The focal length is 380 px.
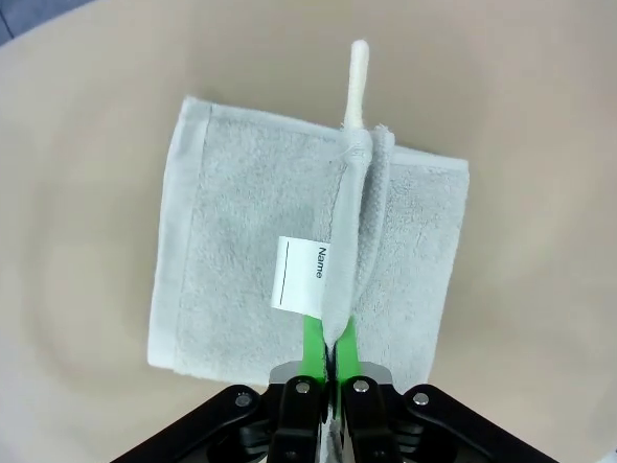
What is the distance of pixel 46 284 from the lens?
237 millimetres

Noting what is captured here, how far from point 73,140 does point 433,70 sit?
0.25m

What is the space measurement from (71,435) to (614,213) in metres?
0.54

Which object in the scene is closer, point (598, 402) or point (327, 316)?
point (327, 316)

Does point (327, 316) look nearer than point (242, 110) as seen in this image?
Yes

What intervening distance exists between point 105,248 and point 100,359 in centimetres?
9.0

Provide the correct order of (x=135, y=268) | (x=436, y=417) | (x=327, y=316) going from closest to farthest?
(x=436, y=417) < (x=327, y=316) < (x=135, y=268)

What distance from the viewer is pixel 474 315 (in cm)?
26.8

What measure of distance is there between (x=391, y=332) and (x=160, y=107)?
21.6 cm

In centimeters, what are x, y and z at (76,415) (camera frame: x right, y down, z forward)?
(-20.4, 16.0, 26.1)

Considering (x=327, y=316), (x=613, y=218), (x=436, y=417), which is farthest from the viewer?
(x=613, y=218)

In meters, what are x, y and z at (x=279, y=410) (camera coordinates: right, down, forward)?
(-0.008, 0.046, 0.091)

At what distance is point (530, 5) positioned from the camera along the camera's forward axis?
0.22 m

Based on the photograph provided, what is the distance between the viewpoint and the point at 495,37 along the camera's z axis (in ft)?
0.75

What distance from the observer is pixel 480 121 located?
0.783 feet

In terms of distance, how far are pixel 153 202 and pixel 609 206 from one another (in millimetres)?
369

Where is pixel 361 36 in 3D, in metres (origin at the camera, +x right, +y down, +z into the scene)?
(0.033, -0.126, 0.222)

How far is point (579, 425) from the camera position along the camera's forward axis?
1.042ft

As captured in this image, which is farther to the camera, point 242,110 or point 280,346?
point 280,346

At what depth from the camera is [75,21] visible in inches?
7.92

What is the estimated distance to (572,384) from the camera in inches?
11.78

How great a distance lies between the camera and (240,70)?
22.1 centimetres

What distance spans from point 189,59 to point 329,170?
115 mm
